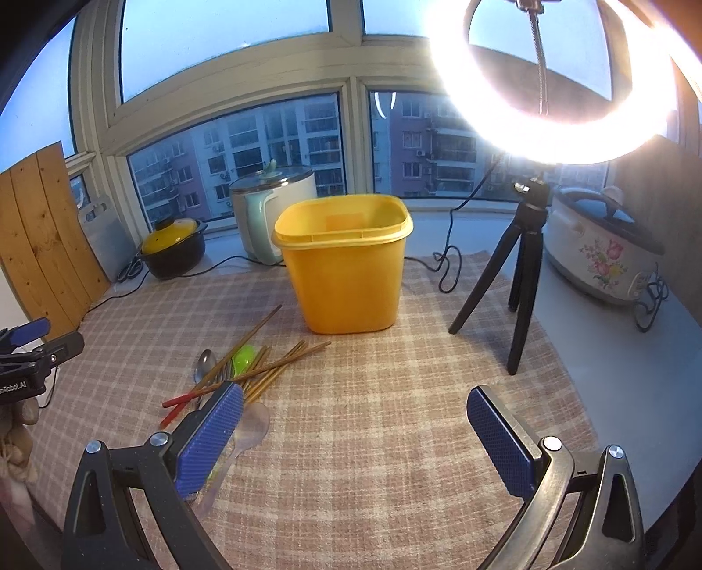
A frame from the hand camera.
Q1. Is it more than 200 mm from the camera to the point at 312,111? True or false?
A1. True.

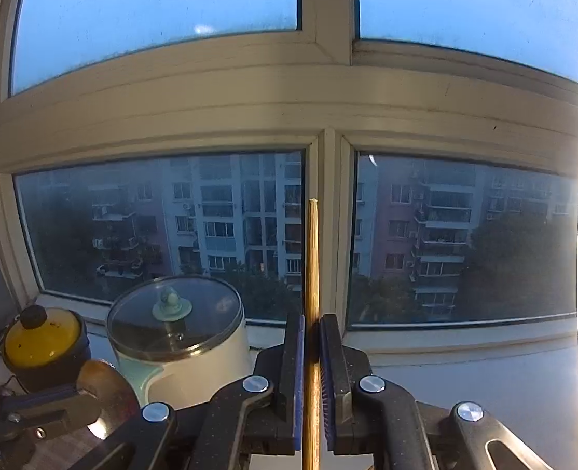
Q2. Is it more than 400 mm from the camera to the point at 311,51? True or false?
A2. False.

